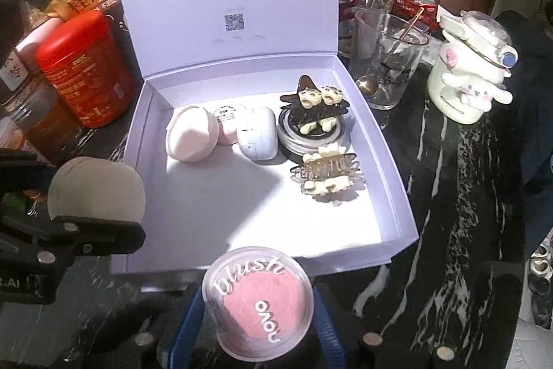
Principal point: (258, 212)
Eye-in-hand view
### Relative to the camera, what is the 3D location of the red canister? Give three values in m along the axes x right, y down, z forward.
(-0.191, -0.176, 0.188)

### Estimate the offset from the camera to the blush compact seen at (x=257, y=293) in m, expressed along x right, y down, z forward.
(0.000, 0.031, 0.109)

